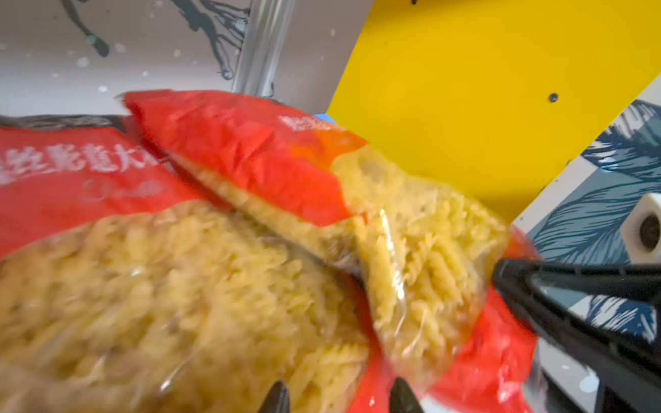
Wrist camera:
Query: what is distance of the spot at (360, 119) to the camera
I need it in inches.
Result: Roughly 13.1 in.
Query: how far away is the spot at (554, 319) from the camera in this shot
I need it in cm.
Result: Roughly 13.3 cm.
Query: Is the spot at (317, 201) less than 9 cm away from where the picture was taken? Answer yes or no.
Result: No.
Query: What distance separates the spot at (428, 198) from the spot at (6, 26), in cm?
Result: Roughly 38.8 cm.
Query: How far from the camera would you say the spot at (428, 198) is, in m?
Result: Roughly 0.170 m.
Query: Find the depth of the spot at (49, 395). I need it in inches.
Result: Roughly 3.3 in.
